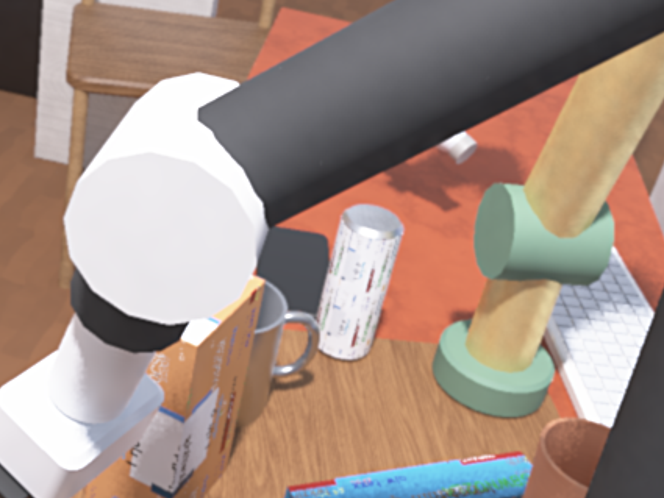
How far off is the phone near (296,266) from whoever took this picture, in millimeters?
992
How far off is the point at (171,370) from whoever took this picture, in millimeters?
596
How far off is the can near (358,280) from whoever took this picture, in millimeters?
841
